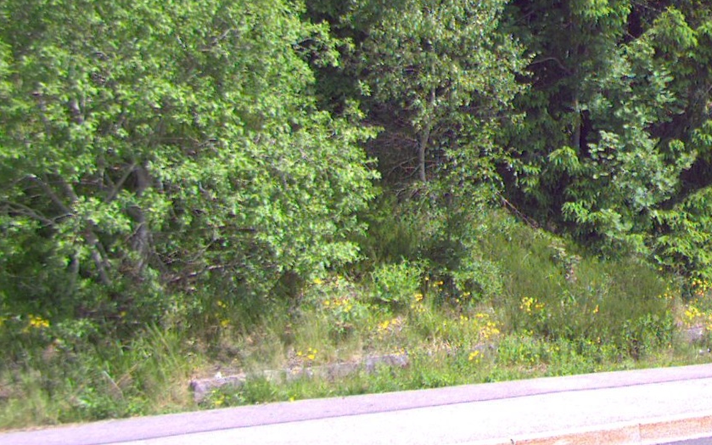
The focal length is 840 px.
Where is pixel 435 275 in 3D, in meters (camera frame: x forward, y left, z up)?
(10.09, -0.96, -0.61)

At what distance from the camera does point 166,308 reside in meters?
8.42

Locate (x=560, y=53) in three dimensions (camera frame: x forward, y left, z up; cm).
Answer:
(1190, -297, 239)

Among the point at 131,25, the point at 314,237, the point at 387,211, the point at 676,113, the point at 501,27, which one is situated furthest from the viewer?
the point at 676,113

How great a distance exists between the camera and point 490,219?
9.74 metres

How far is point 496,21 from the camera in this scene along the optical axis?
11.0 metres

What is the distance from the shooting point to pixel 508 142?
1172cm

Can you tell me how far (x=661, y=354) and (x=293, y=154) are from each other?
454 centimetres

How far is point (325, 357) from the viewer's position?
27.2ft

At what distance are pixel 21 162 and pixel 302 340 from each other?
2.91 metres

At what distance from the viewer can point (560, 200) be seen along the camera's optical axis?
11.3 meters

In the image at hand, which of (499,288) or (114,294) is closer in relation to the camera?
(114,294)

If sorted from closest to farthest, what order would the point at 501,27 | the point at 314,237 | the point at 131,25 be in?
the point at 131,25 < the point at 314,237 < the point at 501,27

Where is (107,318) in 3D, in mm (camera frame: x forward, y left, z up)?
(8204, 2187, -826)

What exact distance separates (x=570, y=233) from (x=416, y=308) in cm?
318

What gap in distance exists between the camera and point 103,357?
7570 mm

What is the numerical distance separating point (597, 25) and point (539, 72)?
1.94 m

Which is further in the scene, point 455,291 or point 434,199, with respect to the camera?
point 434,199

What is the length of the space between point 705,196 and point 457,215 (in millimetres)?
4474

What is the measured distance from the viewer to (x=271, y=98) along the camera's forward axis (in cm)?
889

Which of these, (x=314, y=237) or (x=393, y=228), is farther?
(x=393, y=228)

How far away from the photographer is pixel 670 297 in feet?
35.5

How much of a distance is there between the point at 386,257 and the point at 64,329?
373 cm
